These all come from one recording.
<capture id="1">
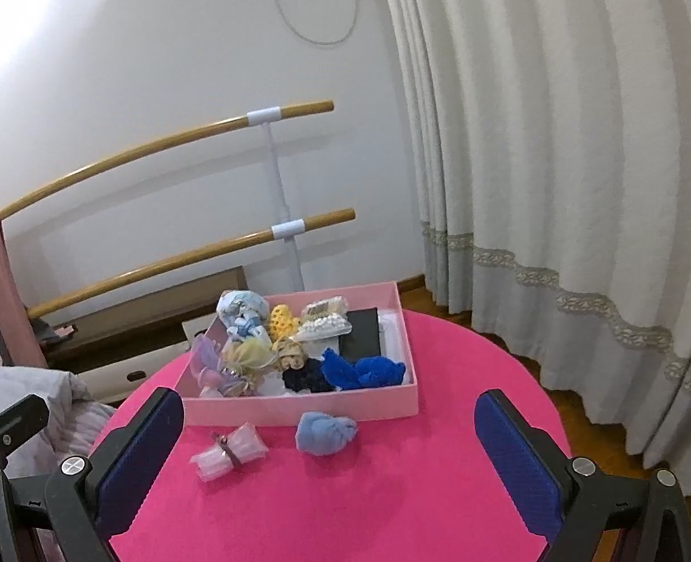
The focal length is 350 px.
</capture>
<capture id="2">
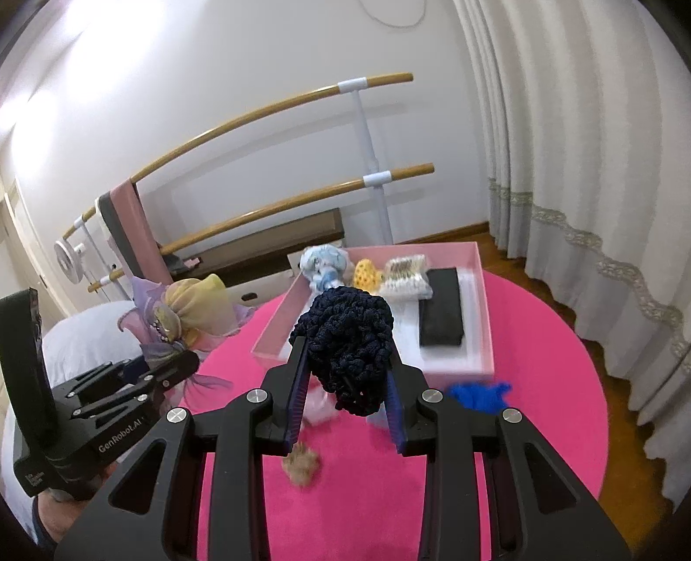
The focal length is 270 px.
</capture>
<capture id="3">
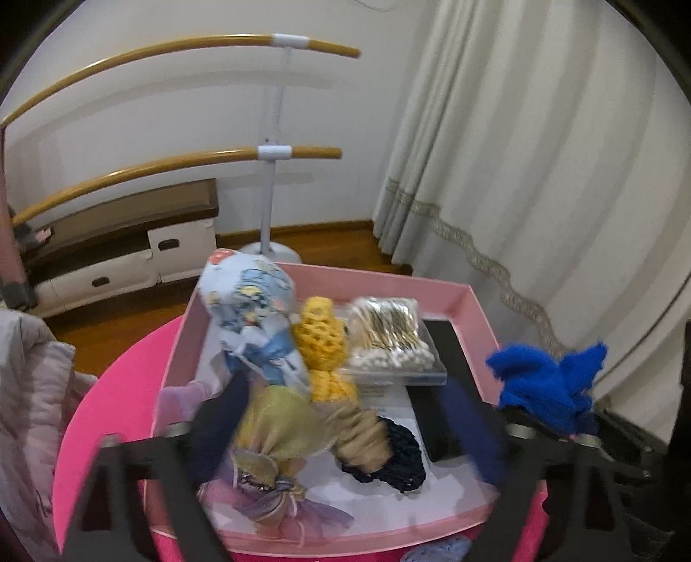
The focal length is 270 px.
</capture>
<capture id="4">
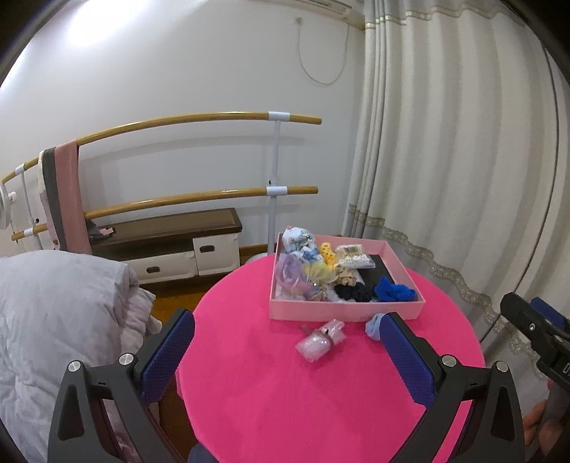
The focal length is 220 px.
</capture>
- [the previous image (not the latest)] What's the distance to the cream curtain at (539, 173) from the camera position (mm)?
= 679
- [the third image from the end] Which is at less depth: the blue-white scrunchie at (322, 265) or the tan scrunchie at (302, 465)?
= tan scrunchie
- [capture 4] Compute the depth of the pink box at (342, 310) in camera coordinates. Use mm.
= 362
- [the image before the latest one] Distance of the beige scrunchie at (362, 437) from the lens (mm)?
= 172
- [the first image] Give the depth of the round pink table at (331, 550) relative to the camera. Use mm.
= 222
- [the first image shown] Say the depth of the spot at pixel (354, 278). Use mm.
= 1940
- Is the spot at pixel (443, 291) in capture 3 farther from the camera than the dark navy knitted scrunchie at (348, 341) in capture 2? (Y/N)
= Y
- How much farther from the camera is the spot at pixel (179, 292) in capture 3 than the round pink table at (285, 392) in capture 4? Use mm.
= 888
